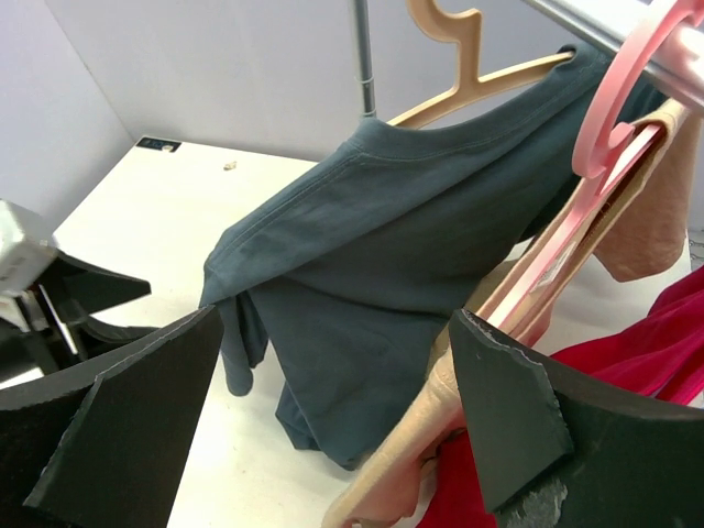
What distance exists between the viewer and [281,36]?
691 mm

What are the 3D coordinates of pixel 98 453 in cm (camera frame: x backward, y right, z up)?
(-7.9, -4.7, -3.4)

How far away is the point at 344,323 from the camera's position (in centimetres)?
44.4

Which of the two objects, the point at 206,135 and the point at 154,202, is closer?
the point at 154,202

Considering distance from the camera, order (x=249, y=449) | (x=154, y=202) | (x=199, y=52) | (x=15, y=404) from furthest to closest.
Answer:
(x=154, y=202) > (x=199, y=52) > (x=249, y=449) > (x=15, y=404)

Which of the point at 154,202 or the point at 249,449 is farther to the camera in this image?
the point at 154,202

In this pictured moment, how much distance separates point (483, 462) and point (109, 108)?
3.543 feet

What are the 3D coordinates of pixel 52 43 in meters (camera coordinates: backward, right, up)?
(-0.797, -0.562, 0.425)

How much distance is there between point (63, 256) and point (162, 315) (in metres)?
0.380

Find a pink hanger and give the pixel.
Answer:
(616, 110)

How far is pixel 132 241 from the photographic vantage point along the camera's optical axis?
80.5 centimetres

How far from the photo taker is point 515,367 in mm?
95

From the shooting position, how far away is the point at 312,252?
323 mm

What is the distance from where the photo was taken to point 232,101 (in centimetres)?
83.5

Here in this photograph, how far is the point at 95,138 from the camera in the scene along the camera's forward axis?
3.024ft

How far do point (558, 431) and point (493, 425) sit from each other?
35mm

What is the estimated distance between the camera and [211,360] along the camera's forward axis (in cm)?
14.4

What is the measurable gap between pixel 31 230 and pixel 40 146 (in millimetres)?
729
